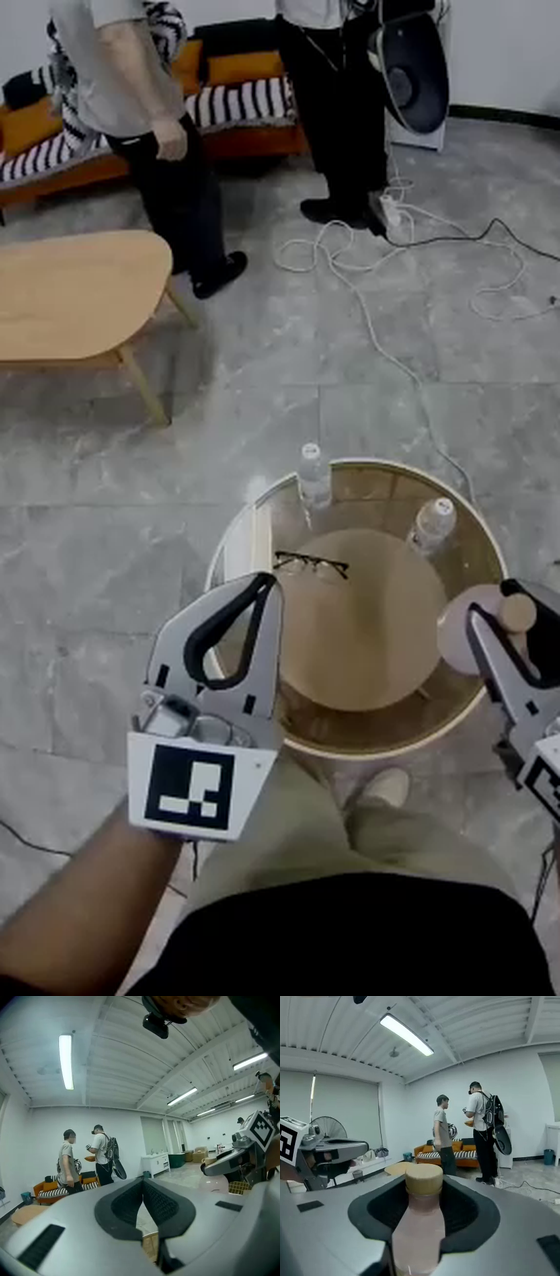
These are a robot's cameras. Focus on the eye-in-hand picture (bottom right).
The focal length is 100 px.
What's the z-distance of pixel <330, 1123> from the camera?
(A) 322 cm
(B) 701 cm
(C) 148 cm
C
Is pixel <476, 1168> farther from the camera than pixel <509, 1188>, or is it the other way around?
(A) pixel <476, 1168>
(B) pixel <509, 1188>
A
How far away does pixel <331, 1086> sit from the point where this was shot?
(A) 194 cm
(B) 693 cm
(C) 367 cm
A
is pixel <519, 1157> behind pixel <496, 1163> depth-wise
(A) Yes
(B) No
A
distance from camera to pixel <331, 1127>?
(A) 151 cm
(B) 300 cm
A
